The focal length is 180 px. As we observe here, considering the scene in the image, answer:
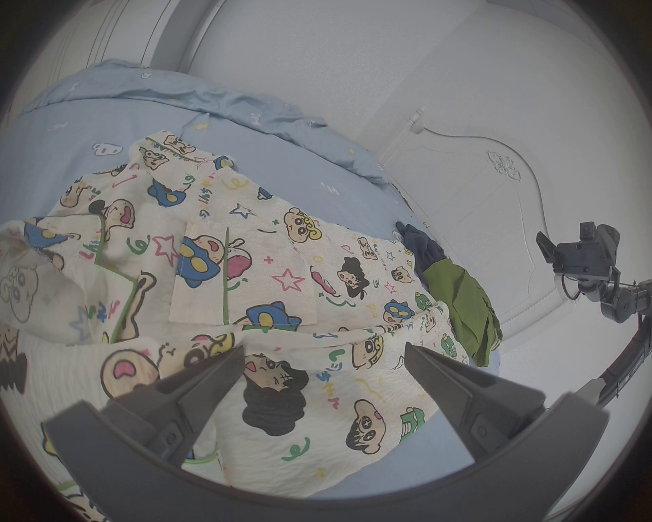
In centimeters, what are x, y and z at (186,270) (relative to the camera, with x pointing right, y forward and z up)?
(-10.2, 10.9, -0.7)

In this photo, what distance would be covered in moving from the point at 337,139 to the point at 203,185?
60.9 centimetres

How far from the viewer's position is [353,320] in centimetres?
17.4

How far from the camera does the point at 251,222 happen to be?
0.578 feet

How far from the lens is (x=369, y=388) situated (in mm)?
135

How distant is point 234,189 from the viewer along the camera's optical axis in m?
0.18

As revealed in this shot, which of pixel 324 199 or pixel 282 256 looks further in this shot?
pixel 324 199

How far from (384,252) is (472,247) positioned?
0.70m

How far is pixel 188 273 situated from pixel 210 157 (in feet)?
0.67

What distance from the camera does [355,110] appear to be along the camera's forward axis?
1.26 meters

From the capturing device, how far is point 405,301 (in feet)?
0.83

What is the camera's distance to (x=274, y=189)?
0.839ft

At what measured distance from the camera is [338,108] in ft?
4.00

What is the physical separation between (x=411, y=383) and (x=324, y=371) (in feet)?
0.39

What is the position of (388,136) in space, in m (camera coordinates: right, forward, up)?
(0.510, 1.206, 1.014)

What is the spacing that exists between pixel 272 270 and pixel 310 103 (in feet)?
5.29

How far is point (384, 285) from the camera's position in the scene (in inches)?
10.55

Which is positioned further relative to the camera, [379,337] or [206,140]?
[206,140]

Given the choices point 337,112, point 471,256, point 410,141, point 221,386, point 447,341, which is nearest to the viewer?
point 221,386

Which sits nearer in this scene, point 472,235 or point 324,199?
point 324,199

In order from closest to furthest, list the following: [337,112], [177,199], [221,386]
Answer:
[221,386]
[177,199]
[337,112]

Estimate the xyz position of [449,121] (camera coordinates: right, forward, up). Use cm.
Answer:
(76.3, 76.2, 86.0)

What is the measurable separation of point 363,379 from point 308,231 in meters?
0.17
